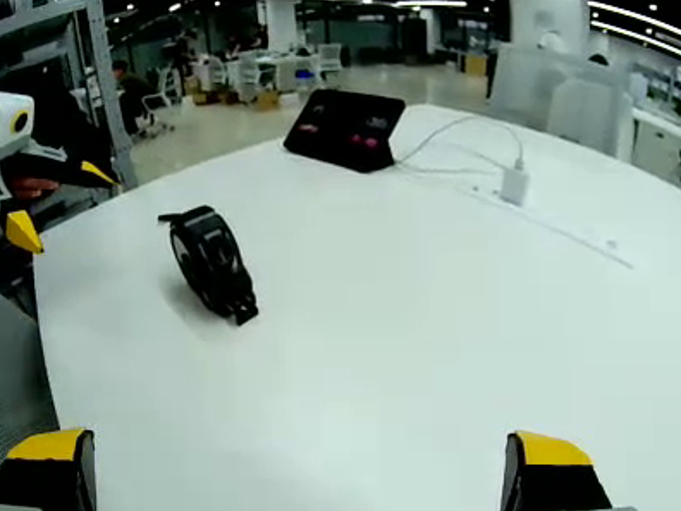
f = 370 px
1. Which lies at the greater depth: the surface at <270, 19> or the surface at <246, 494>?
The surface at <270, 19>.
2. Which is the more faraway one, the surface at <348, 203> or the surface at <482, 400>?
The surface at <348, 203>.
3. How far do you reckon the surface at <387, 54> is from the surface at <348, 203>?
5.58m.
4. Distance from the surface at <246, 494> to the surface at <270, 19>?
5.97m.
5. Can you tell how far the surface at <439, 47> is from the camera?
4.96m.
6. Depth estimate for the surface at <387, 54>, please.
5.05m.
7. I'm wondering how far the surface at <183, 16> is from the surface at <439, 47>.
4.08m.
